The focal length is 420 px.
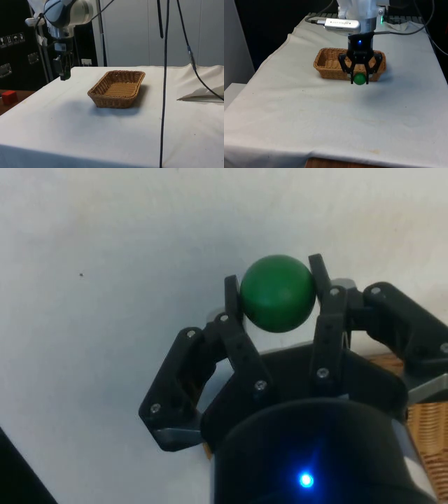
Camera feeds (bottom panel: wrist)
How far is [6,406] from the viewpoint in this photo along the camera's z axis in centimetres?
46.4

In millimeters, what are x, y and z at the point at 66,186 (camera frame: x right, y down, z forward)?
(-118, -118, 321)

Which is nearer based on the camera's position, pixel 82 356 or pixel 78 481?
pixel 82 356

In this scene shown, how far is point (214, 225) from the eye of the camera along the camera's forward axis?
0.33 m

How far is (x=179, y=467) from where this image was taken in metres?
0.51

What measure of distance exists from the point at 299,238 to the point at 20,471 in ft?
1.44

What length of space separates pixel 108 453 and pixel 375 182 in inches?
15.67

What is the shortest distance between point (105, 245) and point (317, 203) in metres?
0.17

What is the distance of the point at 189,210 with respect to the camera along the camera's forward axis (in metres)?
0.33

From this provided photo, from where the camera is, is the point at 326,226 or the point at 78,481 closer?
the point at 326,226

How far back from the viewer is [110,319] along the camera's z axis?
390 mm

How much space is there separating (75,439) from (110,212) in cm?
27.8

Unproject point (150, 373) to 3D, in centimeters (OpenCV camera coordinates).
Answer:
(-7.5, 3.0, 42.7)

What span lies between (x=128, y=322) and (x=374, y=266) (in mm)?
219

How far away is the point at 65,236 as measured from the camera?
34.5 cm

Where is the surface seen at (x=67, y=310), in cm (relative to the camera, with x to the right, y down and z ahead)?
(-14.3, -2.9, 38.8)

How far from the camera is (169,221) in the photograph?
0.33m

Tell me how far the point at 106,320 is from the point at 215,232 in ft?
0.44

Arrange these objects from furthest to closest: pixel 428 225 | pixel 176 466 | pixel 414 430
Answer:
1. pixel 176 466
2. pixel 414 430
3. pixel 428 225

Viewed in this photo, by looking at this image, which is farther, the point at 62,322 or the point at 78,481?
the point at 78,481

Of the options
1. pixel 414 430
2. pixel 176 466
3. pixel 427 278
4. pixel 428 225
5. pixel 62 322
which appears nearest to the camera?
pixel 428 225

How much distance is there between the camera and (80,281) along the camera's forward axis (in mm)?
368

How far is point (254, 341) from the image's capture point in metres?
0.40
